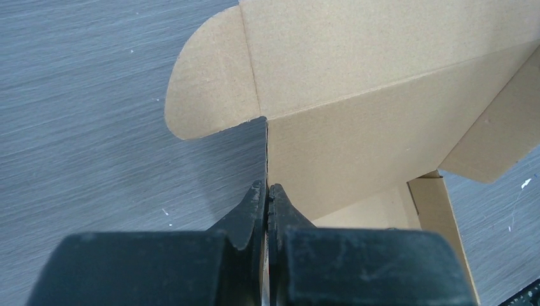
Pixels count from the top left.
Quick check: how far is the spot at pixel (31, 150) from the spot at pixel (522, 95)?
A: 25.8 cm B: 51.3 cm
B
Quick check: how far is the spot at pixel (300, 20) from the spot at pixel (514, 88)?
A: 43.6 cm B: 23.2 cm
B
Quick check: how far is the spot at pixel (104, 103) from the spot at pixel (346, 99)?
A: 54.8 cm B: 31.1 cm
B
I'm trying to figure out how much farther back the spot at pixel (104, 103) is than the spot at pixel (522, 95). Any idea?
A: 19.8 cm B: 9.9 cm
B
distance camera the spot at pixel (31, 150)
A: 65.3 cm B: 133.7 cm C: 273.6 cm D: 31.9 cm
D
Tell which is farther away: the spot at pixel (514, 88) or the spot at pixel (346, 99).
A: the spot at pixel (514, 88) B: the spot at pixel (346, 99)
A
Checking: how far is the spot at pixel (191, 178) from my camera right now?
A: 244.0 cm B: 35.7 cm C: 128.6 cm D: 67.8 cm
B
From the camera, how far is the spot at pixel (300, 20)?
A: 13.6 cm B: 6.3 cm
A
